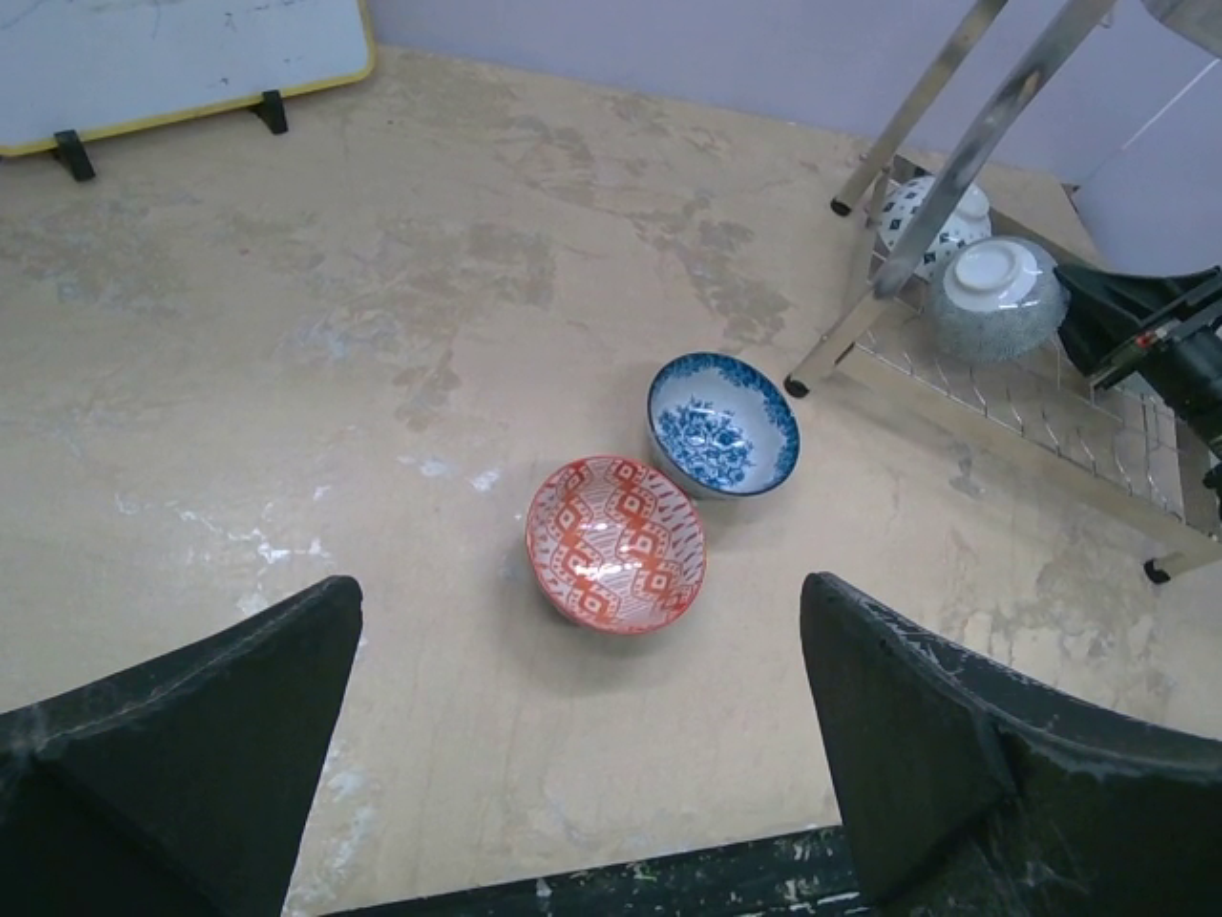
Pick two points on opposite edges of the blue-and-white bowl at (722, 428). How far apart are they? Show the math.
True size ~ 11.0 cm
Opposite edges: (650, 426), (797, 426)
Size in the image = 797 - 650 = 147 px
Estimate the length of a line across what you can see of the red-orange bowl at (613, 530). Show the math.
True size ~ 11.3 cm
Opposite edges: (527, 545), (703, 545)
Size in the image = 703 - 527 = 176 px
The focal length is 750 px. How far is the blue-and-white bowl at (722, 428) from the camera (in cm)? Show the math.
Distance from the camera = focal length * true size / size in the image = 750 * 11.0 / 147 = 56.1 cm
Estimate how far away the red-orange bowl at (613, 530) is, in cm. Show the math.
Distance from the camera = focal length * true size / size in the image = 750 * 11.3 / 176 = 48.2 cm
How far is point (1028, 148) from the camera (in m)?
0.941
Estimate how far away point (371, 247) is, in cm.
57.8
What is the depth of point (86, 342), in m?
0.475
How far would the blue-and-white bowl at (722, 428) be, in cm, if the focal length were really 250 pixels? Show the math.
Distance from the camera = focal length * true size / size in the image = 250 * 11.0 / 147 = 18.7 cm
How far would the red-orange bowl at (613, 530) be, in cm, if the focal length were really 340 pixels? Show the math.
Distance from the camera = focal length * true size / size in the image = 340 * 11.3 / 176 = 21.8 cm
